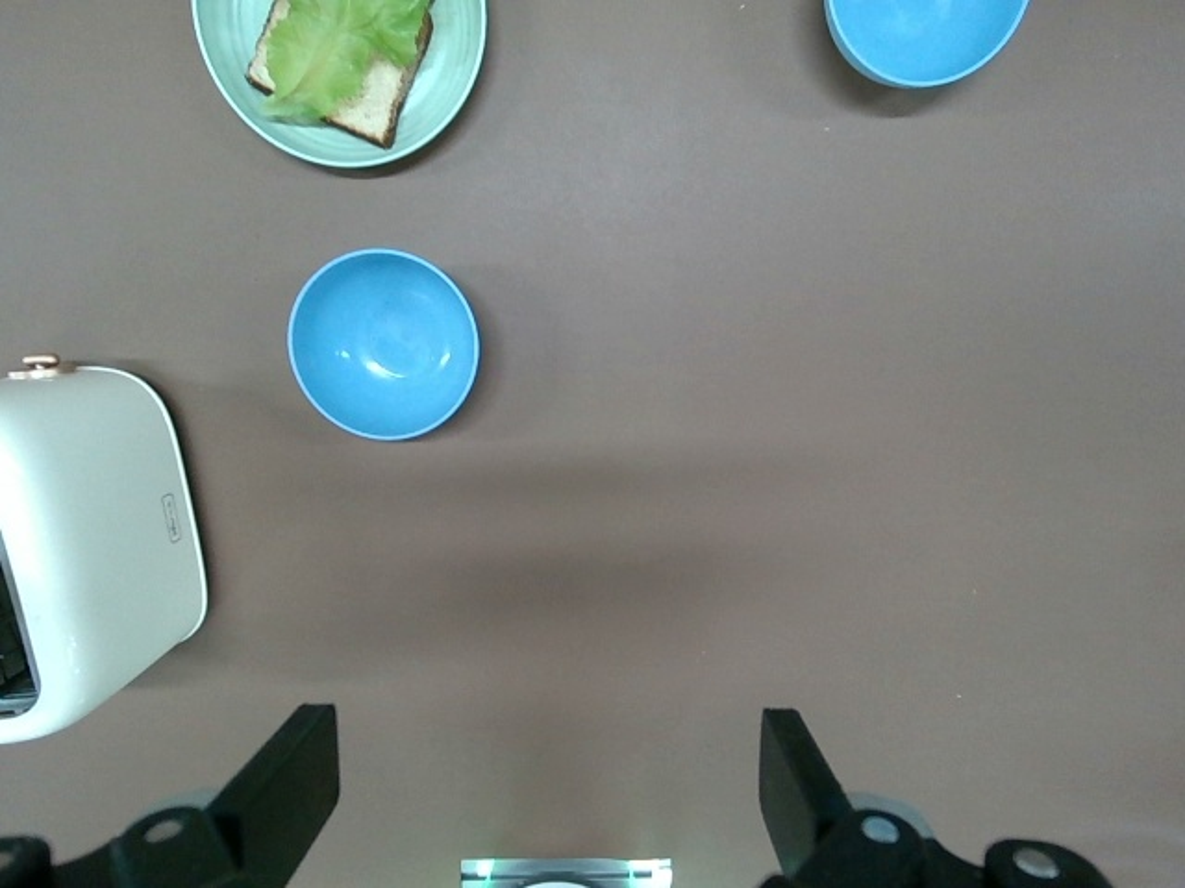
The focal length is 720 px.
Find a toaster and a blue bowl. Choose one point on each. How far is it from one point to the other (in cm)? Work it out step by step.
Toaster: at (100, 550), depth: about 46.1 cm
Blue bowl: at (384, 346), depth: about 54.9 cm
Difference in the image plane: about 21.5 cm
Depth difference = 54.9 - 46.1 = 8.8 cm
Total distance = sqrt(difference in the image plane^2 + depth difference^2) = sqrt(21.5^2 + 8.8^2) = 23.2 cm
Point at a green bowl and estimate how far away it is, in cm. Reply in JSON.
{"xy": [326, 148], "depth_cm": 51.4}
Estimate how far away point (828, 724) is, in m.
0.631
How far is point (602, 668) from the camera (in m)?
0.618
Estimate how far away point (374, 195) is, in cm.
53.4
